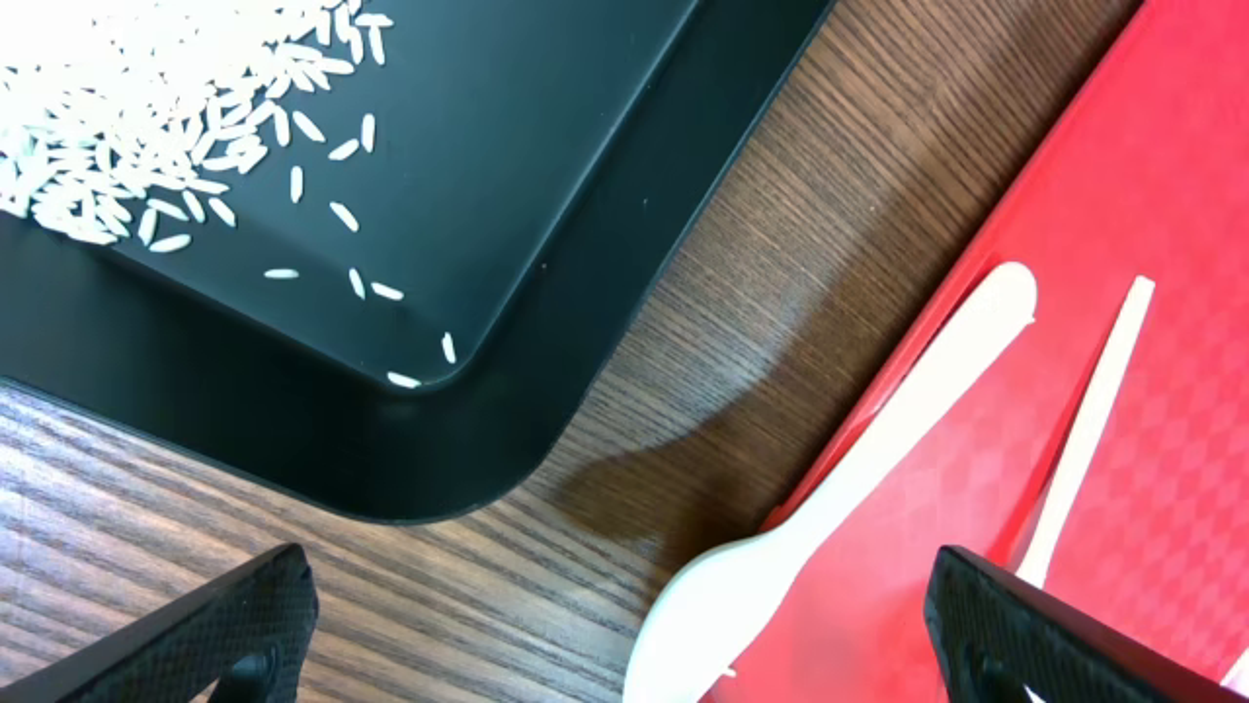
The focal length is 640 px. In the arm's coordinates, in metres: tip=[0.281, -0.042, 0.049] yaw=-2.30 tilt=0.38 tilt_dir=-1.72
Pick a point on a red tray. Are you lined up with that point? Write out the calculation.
Red tray: at (1125, 204)
Going straight down, the gripper lands at: (540, 430)
Offset right in the picture ≈ 0.178 m
Offset up in the picture ≈ 0.054 m
Picture right, in the arm's axes = (cos(yaw), sin(yaw)) = (cos(-2.30), sin(-2.30)) = (-0.666, -0.746)
Picture up, in the arm's axes = (-sin(yaw), cos(yaw)) = (0.746, -0.666)
Move = offset right × picture right + offset up × picture up = 0.178 × (-0.666, -0.746) + 0.054 × (0.746, -0.666) = (-0.078, -0.169) m
New position = tip + move = (0.281, -0.042) + (-0.078, -0.169) = (0.203, -0.211) m
Distance to move = √((-0.078)² + (-0.169)²) = 0.186 m
Lined up (within 0.02 m)? 0.186 ≥ 0.02, so no
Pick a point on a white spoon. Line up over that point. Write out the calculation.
White spoon: at (717, 604)
Going straight down, the gripper lands at: (540, 430)
Offset right in the picture ≈ 0.035 m
Offset up in the picture ≈ -0.037 m
Picture right, in the arm's axes = (cos(yaw), sin(yaw)) = (cos(-2.30), sin(-2.30)) = (-0.666, -0.746)
Picture up, in the arm's axes = (-sin(yaw), cos(yaw)) = (0.746, -0.666)
Move = offset right × picture right + offset up × picture up = 0.035 × (-0.666, -0.746) + (-0.037) × (0.746, -0.666) = (-0.051, -0.001) m
New position = tip + move = (0.281, -0.042) + (-0.051, -0.001) = (0.230, -0.043) m
Distance to move = √((-0.051)² + (-0.001)²) = 0.051 m
Lined up before the move (within 0.02 m)? 0.051 ≥ 0.02, so no
